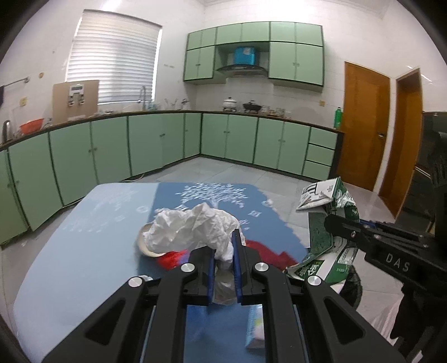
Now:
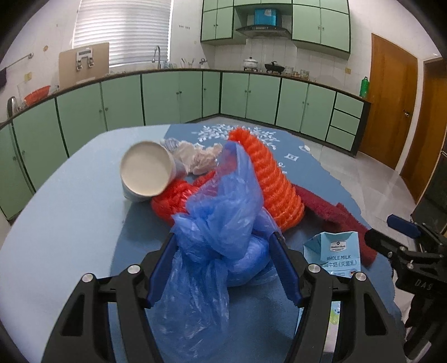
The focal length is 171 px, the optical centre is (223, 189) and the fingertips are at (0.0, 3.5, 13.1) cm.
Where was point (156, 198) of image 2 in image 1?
[160, 256]
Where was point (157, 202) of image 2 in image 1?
[162, 259]
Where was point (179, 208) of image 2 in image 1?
[176, 263]
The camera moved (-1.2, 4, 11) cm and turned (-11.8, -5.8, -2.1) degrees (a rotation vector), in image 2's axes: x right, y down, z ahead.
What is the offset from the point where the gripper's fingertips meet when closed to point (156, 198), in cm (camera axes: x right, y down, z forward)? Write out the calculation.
Same point in image 1: (160, 256)
Lens distortion: too large to triangulate
Depth by eye ≈ 14.6 cm
Right of the camera ≈ -6.1 cm
Down from the camera ≈ 0.8 cm
Offset = (right, down, depth) - fingertips = (-6.1, 0.8, 14.6) - (0.0, 3.5, 13.1) = (-6.1, -2.7, 1.5) cm
If I closed now, would that point be between the fingertips? no
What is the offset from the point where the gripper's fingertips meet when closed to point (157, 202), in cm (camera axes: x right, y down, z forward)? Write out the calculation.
Same point in image 1: (162, 259)
Lens distortion: too large to triangulate
Depth by eye ≈ 14.5 cm
Right of the camera ≈ -5.9 cm
Down from the camera ≈ 1.2 cm
Offset = (right, down, depth) - fingertips = (-5.9, 1.2, 14.5) - (0.0, 3.5, 13.1) = (-5.9, -2.3, 1.4) cm
If I closed now, would that point be between the fingertips? no
